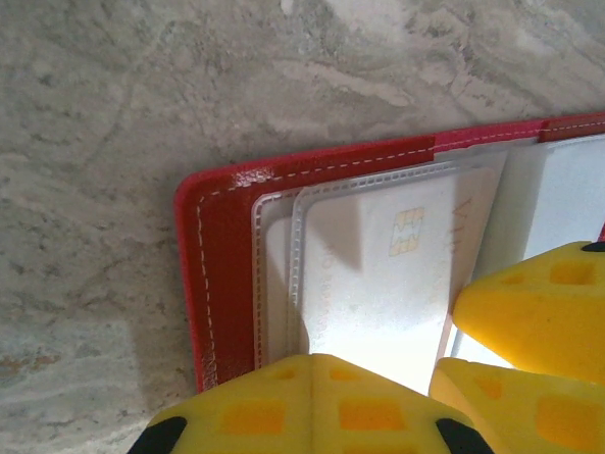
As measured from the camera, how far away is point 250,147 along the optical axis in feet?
0.24

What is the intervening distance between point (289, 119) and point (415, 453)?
58 mm

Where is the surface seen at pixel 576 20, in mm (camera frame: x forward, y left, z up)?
(103, -71, 54)

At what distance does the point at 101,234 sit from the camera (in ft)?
0.22

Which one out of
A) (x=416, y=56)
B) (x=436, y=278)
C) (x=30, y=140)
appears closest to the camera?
(x=30, y=140)

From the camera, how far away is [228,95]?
0.07 metres

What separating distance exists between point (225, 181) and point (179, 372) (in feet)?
0.15

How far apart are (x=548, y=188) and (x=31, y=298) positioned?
132mm

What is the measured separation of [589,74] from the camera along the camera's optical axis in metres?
0.12

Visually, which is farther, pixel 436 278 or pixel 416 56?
pixel 436 278

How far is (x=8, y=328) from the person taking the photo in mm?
65

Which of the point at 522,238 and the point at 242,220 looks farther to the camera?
the point at 522,238

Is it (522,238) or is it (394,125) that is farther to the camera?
(522,238)

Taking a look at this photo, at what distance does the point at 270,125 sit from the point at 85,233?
0.119 feet

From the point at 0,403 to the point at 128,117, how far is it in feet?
0.18

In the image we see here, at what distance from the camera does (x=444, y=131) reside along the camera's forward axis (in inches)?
3.76

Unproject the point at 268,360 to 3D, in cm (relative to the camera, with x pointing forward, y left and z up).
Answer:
(8.9, 0.7, -3.0)

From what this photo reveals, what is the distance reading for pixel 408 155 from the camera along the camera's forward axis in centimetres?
8.7

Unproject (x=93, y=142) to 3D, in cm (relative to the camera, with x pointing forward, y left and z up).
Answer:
(6.0, 3.1, 1.3)

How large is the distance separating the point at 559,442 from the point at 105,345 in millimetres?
84

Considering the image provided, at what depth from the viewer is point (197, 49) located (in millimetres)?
61

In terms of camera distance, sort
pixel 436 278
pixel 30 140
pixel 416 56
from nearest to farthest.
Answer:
pixel 30 140, pixel 416 56, pixel 436 278

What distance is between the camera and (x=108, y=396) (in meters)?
0.08
